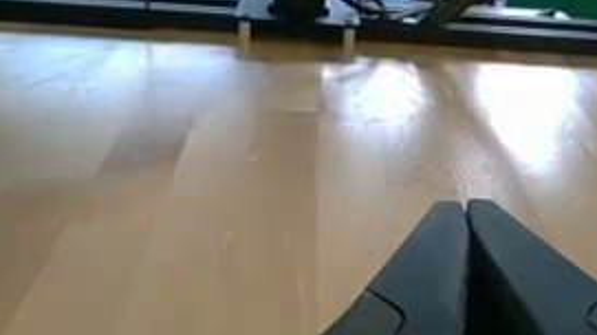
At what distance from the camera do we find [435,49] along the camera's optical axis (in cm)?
73.5

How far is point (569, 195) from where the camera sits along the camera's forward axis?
1.556 ft

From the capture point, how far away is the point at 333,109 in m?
0.586

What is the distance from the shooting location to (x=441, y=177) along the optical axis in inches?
19.27

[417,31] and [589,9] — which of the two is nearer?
[417,31]

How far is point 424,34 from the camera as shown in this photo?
0.747m

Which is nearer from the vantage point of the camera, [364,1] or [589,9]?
[364,1]

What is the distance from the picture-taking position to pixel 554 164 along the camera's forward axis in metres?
0.514

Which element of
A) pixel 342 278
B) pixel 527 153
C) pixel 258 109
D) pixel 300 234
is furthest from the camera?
pixel 258 109

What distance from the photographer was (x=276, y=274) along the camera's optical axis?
15.37 inches

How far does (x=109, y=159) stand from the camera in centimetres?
49.6

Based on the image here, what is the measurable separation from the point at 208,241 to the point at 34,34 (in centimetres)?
39.2

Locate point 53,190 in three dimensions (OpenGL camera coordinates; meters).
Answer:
(-0.147, -0.013, -0.459)

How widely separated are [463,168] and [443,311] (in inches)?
17.49

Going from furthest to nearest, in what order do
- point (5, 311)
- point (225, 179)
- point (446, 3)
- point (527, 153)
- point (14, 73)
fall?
point (446, 3)
point (14, 73)
point (527, 153)
point (225, 179)
point (5, 311)

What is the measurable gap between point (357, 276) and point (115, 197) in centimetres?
16.1

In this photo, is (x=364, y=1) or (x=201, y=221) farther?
(x=364, y=1)

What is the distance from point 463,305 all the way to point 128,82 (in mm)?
568

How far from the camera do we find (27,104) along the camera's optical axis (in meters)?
0.564

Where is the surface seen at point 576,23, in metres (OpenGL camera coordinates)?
(0.320, 0.166, -0.780)

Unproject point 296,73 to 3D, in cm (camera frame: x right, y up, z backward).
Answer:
(0.0, 8.5, -64.7)

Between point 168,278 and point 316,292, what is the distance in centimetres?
7.6

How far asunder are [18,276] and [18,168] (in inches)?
4.52
